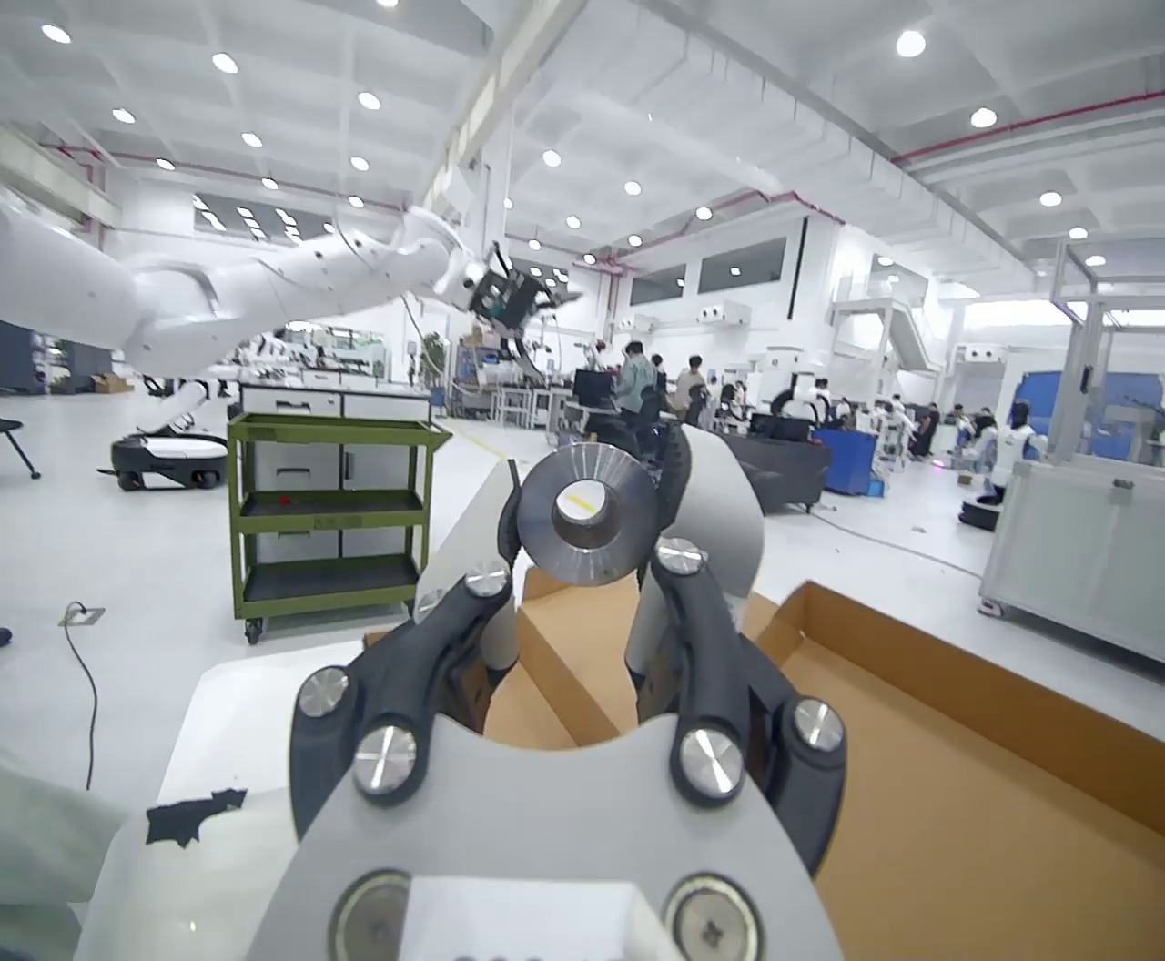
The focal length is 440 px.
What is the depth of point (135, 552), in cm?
186.5
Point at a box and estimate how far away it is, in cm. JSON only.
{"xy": [911, 727], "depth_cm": 31.8}
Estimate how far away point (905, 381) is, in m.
6.165
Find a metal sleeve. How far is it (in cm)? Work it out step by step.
Pixel: (629, 510)
Opposite edges: (571, 446), (605, 585)
Apparent size = √((605 - 571)² + (585 - 446)²) = 143 px
Real size ≈ 3.8 cm
Depth = focal length × real size / apparent size = 440 × 3.8 / 143 = 11.7 cm
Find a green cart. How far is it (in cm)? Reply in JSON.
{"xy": [327, 518], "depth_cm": 147.3}
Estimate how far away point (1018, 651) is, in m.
1.912
